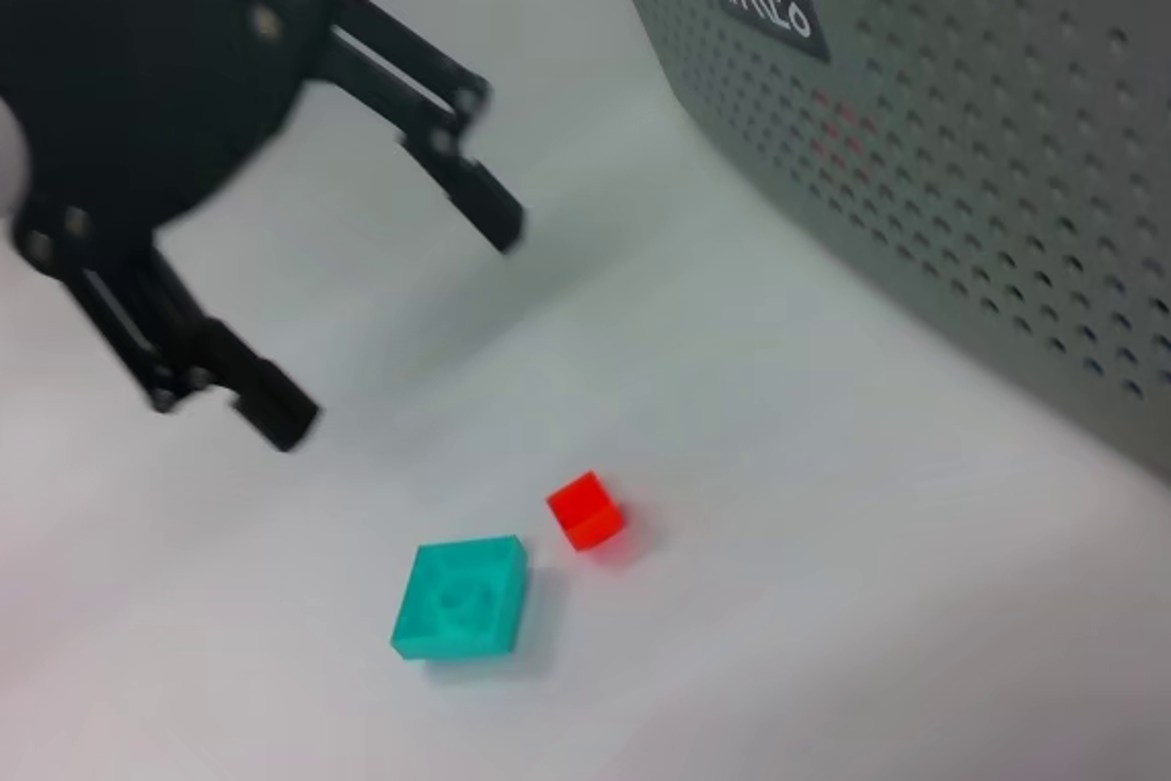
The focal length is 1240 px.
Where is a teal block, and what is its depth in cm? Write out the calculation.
Position in the image: (463, 605)
Edge pixels: (405, 599), (522, 599)
Apparent size = 522 - 405 = 117 px
Physical size ~ 3.3 cm
Distance = focal length * physical size / apparent size = 1240 * 3.3 / 117 = 35.0 cm
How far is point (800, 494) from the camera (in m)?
0.321
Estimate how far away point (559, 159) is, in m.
0.486
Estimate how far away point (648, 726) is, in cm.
29.2
